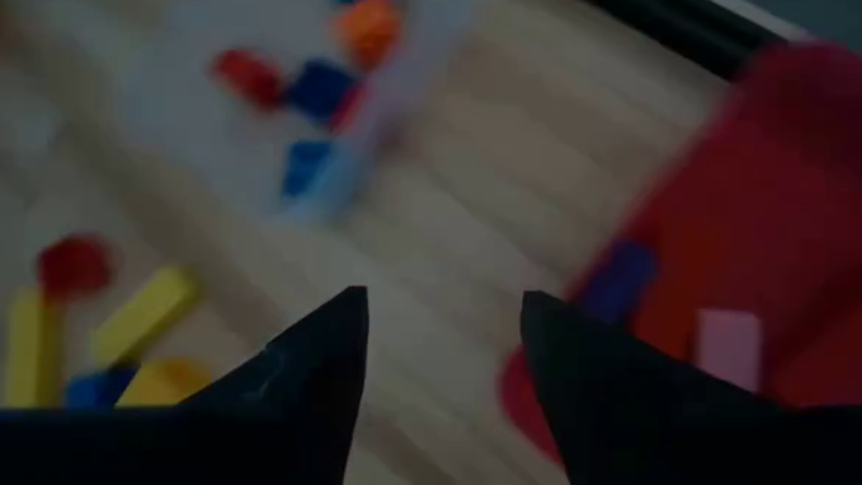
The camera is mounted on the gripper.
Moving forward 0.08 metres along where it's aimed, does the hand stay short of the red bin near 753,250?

Yep.

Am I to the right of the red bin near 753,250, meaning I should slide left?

Nope.

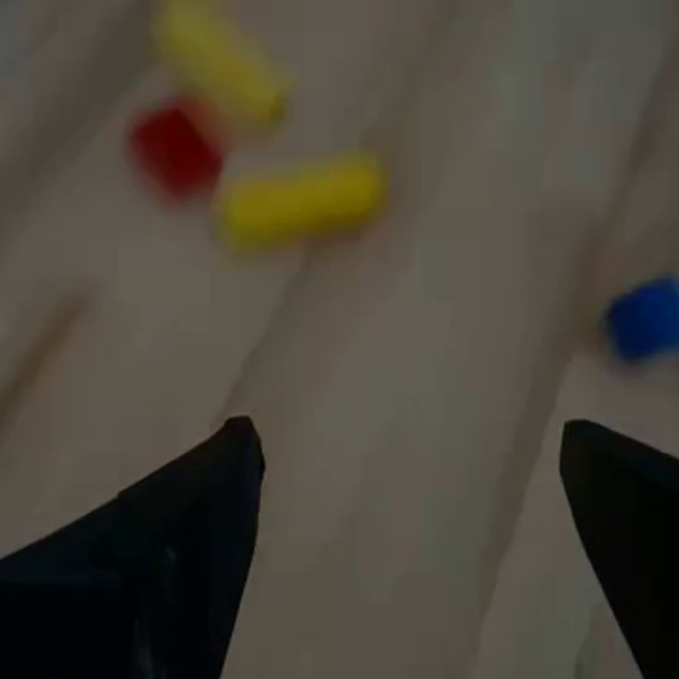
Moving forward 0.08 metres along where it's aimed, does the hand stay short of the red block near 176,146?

Yep.

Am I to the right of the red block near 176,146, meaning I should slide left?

Yep.

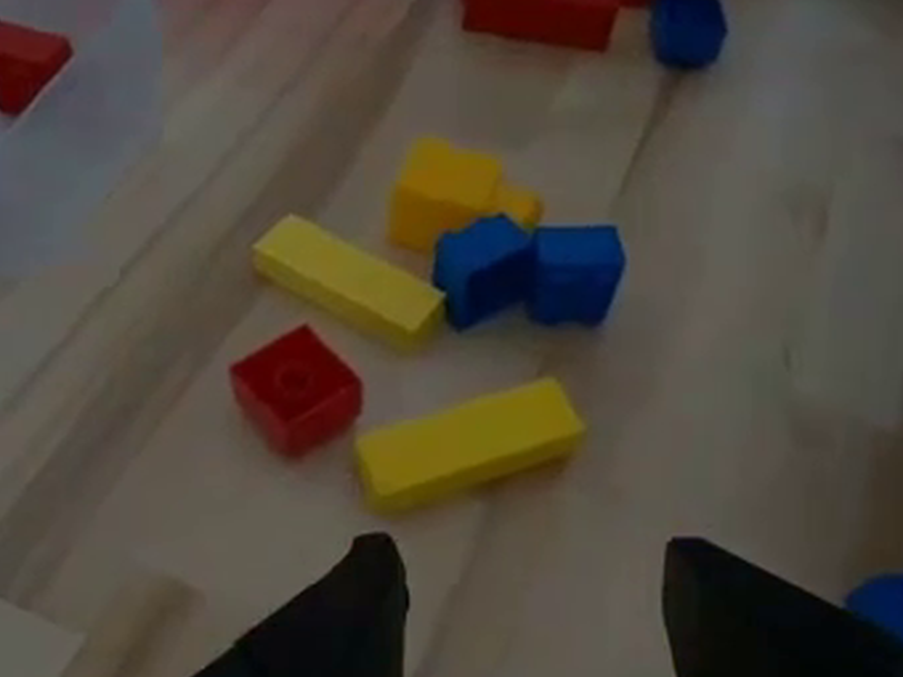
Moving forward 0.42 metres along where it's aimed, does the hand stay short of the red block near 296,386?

Nope.

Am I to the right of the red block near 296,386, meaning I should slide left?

Yep.

